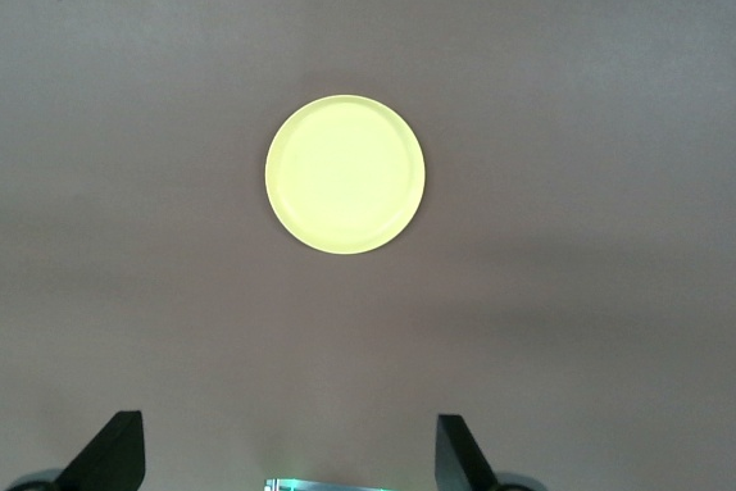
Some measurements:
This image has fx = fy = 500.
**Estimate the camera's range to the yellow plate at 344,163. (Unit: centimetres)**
58.3 centimetres.

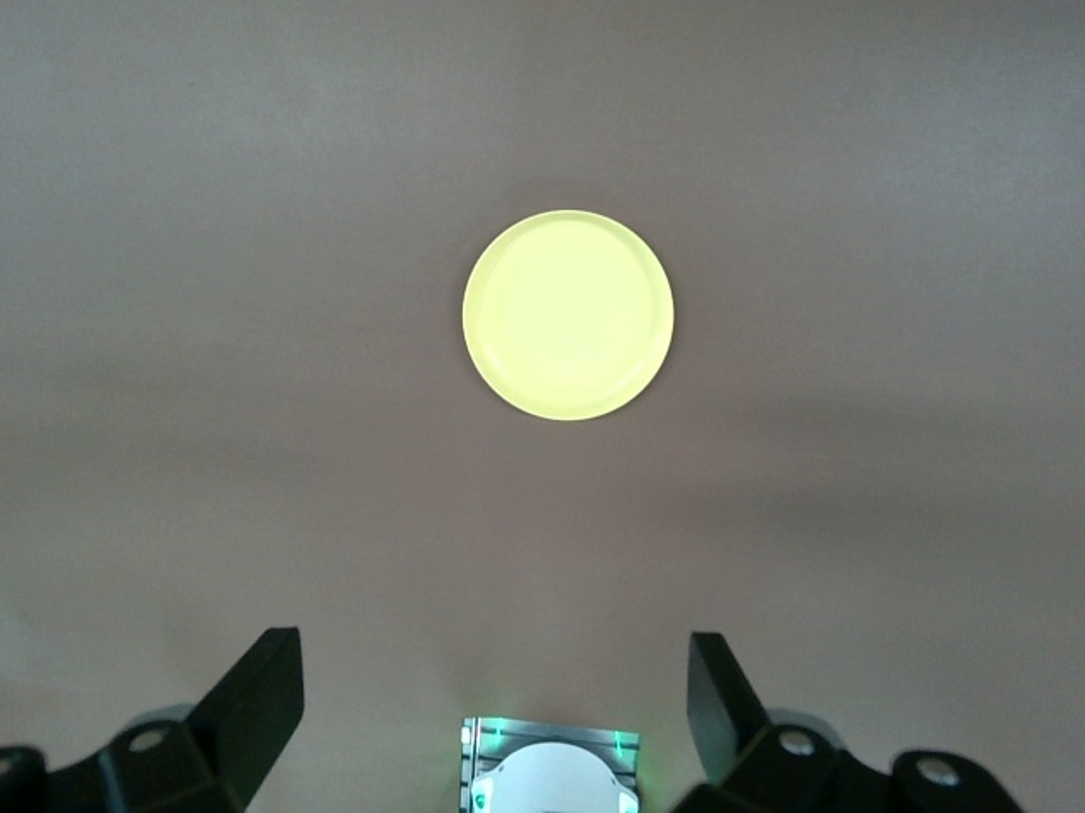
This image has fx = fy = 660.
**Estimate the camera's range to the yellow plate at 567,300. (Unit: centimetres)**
58.3 centimetres.

